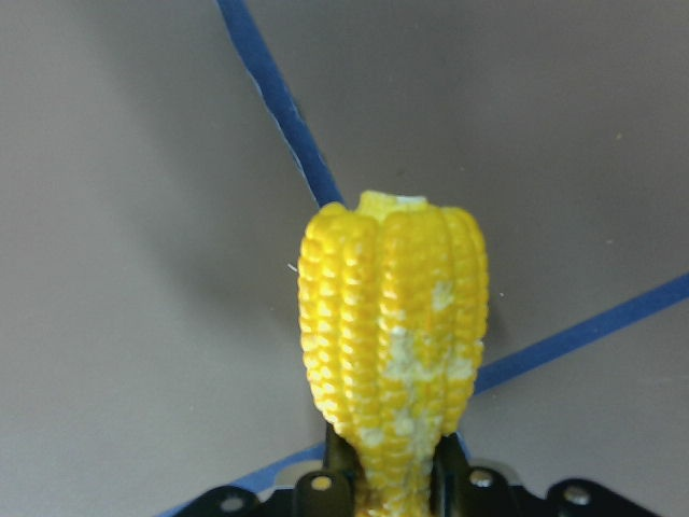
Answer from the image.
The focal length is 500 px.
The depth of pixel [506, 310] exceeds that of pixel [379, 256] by 8.6 cm.
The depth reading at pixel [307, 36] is 18.4 cm.
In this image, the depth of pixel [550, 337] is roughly 20.7 cm.
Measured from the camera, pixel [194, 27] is 18.2 cm away.
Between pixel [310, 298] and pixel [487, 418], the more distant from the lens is pixel [487, 418].
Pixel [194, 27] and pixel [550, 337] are 18.4 cm apart.
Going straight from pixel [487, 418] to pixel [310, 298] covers 12.7 cm.
